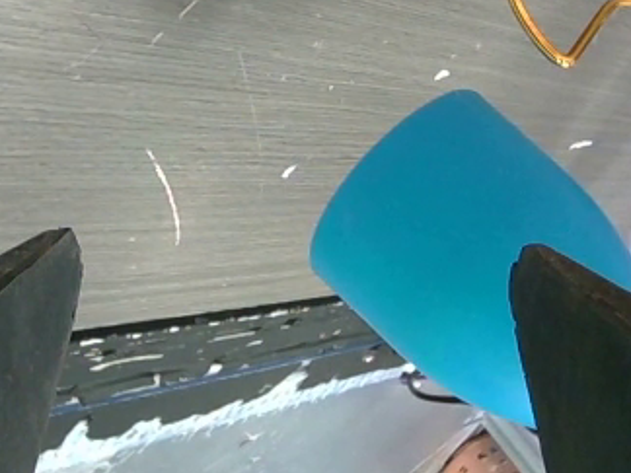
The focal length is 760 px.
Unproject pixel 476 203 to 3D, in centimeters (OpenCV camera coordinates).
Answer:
(4.6, -1.0, 22.0)

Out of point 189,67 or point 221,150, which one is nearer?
point 189,67

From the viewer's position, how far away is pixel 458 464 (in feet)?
3.769

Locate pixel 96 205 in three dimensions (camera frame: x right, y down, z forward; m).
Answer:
(-0.103, -0.015, 0.357)

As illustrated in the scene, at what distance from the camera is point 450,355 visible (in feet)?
0.748

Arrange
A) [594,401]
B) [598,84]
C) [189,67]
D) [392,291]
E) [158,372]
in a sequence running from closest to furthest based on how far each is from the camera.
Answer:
[594,401], [392,291], [189,67], [158,372], [598,84]

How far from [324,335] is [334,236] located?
372mm

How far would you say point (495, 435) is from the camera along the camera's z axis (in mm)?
1107

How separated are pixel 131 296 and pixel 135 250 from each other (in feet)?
0.126

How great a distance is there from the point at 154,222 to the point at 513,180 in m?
0.217

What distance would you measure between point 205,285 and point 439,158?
0.262 meters

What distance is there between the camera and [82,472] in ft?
1.759

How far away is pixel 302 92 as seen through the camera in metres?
0.381

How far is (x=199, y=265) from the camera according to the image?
1.445ft

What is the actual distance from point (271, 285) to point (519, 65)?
0.697 feet

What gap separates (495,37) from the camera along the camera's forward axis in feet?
1.444

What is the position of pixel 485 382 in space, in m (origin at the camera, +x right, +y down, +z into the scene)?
(0.049, 0.042, 0.227)

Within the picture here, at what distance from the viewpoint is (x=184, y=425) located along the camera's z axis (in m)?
0.573

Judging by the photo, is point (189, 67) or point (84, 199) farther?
point (84, 199)

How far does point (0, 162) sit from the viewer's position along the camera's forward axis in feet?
1.009

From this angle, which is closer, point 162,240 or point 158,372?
point 162,240

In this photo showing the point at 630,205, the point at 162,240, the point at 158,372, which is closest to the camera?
the point at 162,240

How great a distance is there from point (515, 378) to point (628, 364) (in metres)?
0.127
